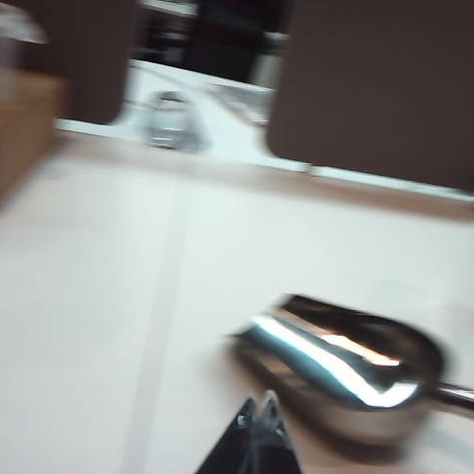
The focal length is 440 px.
the scoop seen at (x=351, y=366) lateral side - right
the scoop seen at (x=351, y=366) depth - 300mm
